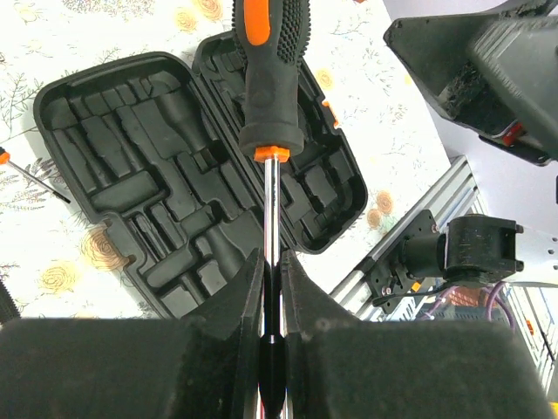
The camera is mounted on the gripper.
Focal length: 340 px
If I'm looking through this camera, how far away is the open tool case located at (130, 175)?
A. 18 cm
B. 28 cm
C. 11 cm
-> B.
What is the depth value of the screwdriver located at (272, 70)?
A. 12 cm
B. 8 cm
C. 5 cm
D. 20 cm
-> A.
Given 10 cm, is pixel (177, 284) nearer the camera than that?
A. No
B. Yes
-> A.
